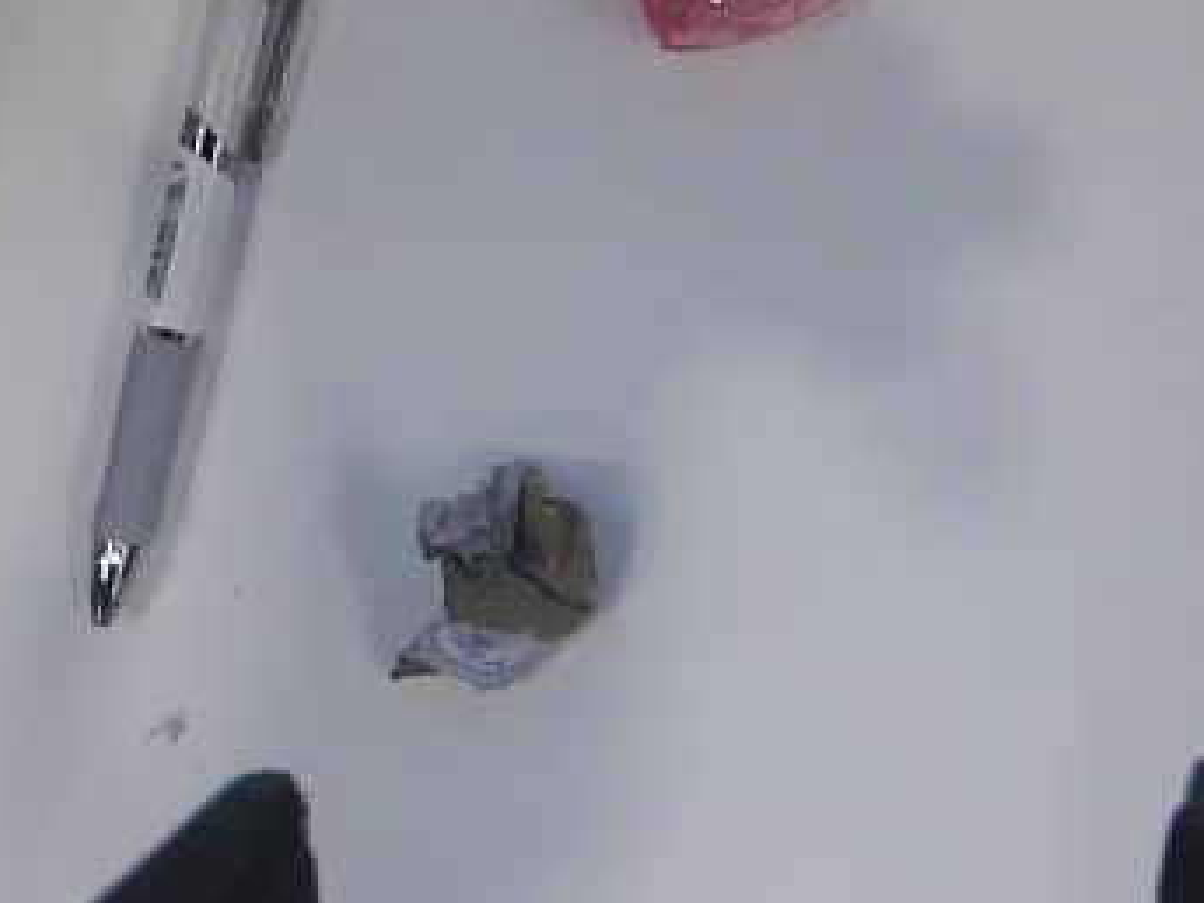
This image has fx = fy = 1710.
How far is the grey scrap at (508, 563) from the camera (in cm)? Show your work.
True span ≈ 4.1 cm
Opposite edges: (487, 686), (525, 465)
Apparent span = √((525 - 487)² + (686 - 465)²) = 224 px
Depth = focal length × true span / apparent span = 1710 × 4.1 / 224 = 31.3 cm
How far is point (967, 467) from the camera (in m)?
0.326
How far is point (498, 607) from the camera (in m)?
0.301
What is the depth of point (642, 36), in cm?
32.7
